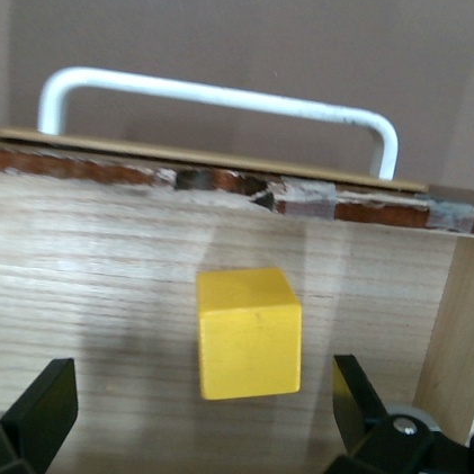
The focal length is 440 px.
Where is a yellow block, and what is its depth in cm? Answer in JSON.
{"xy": [248, 307], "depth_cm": 20.1}
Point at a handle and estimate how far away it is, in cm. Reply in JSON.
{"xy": [68, 79], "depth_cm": 18.6}
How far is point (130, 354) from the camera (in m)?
0.25
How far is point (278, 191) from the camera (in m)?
0.17
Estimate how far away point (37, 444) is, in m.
0.12
